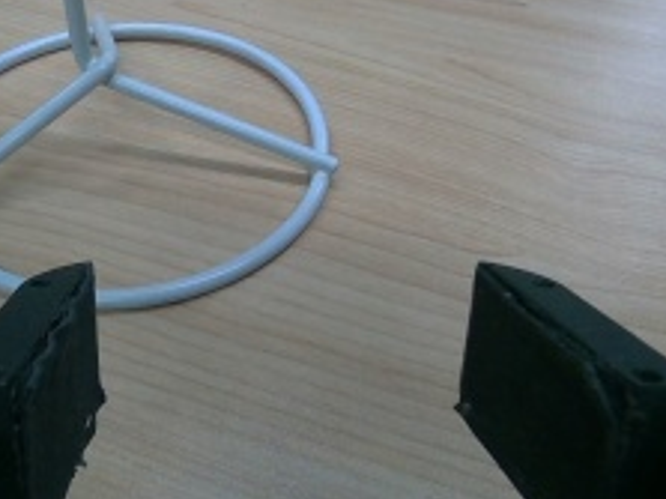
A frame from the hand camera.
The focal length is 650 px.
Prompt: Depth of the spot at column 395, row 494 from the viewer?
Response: 14.4 cm

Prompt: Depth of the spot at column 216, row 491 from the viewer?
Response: 13.8 cm

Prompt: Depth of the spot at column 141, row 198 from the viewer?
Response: 19.3 cm

